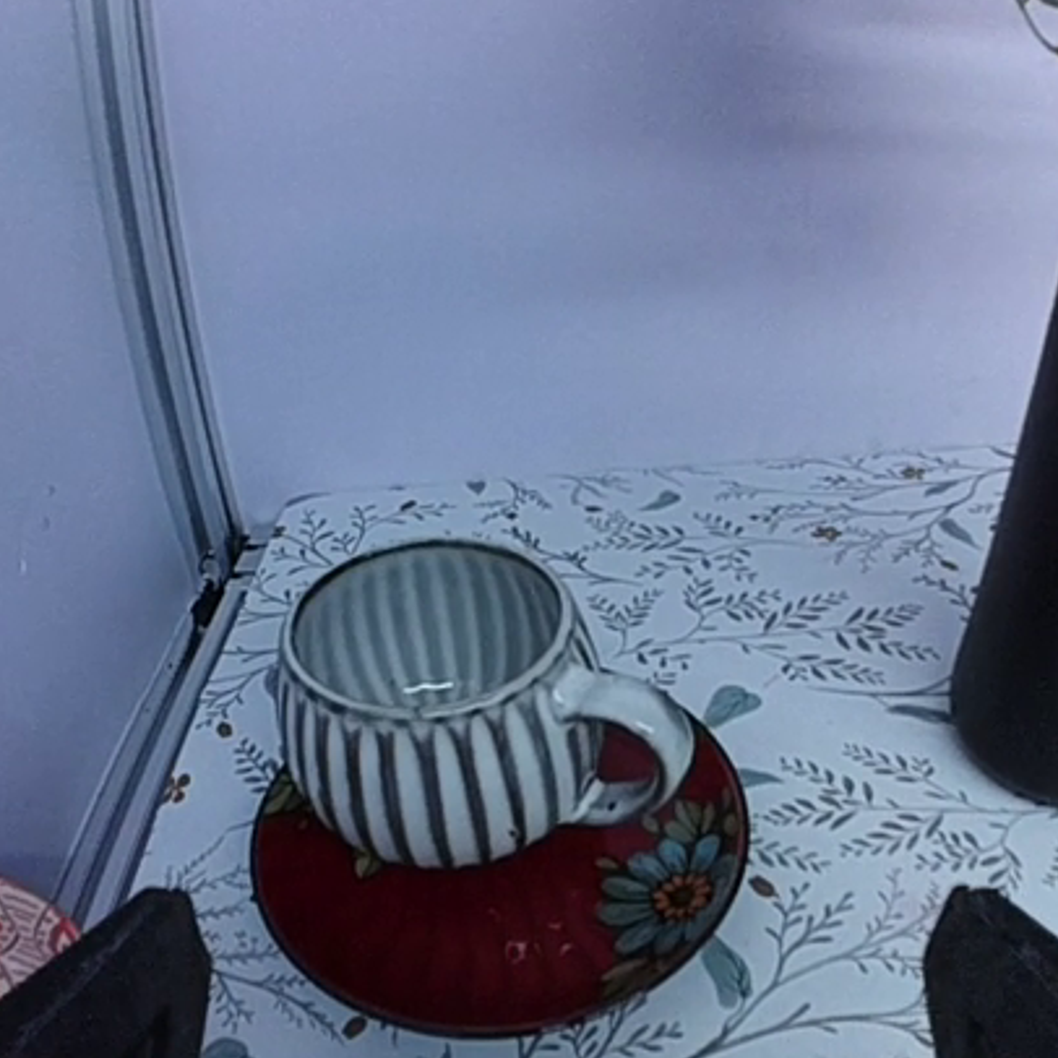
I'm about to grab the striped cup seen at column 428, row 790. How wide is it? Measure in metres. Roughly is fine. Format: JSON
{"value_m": 0.09}

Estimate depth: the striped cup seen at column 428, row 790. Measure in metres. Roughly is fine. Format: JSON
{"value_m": 0.22}

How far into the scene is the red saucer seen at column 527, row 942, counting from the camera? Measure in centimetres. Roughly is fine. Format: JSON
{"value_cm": 24}

